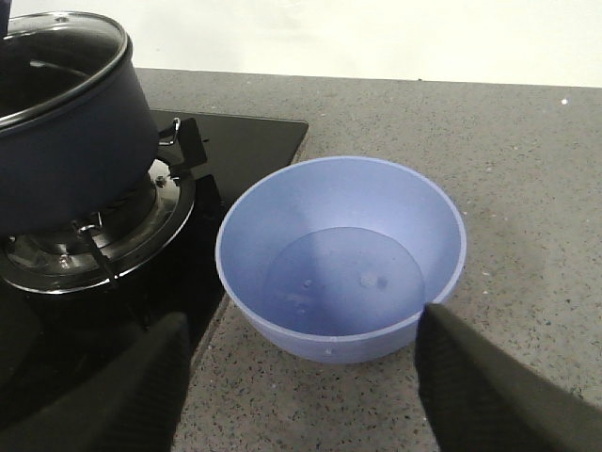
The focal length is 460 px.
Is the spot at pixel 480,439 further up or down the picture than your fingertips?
down
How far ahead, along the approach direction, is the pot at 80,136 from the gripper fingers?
18.8 cm
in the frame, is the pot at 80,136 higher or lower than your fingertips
higher
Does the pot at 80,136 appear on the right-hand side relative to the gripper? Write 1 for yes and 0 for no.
0
